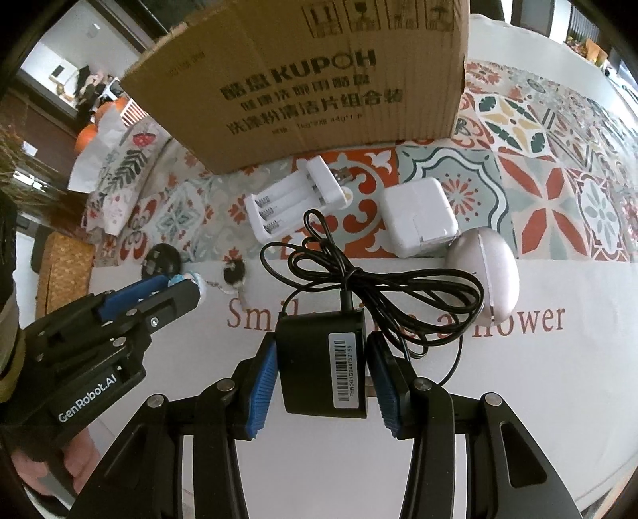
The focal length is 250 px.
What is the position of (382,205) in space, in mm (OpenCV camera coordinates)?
(38, -44, 148)

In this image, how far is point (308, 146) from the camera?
7.45 inches

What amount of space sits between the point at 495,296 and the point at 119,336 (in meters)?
0.19

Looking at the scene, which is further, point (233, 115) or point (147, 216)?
point (147, 216)

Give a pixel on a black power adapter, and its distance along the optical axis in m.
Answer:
(322,361), 0.103 m

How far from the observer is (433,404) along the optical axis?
2.47 inches

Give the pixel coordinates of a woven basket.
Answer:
(64, 272)

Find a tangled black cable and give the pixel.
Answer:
[383, 280]

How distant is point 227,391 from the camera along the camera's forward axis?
71 mm

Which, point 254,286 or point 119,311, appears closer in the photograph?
point 119,311

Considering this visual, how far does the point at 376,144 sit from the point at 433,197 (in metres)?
0.09

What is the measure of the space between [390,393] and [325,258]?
0.242 feet

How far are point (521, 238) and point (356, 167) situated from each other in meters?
0.15

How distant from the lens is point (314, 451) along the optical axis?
15.0cm

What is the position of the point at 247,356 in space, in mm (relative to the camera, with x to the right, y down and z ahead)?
(-59, 64, 180)

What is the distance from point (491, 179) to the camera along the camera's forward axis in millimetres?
155

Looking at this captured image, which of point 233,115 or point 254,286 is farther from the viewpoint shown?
point 254,286

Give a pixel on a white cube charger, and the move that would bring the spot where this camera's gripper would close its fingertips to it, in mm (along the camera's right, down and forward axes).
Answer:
(419,222), offset (57, -68, 8)

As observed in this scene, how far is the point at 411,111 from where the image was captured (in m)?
0.14

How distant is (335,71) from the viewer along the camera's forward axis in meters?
0.11

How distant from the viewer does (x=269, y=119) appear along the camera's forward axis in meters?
0.15
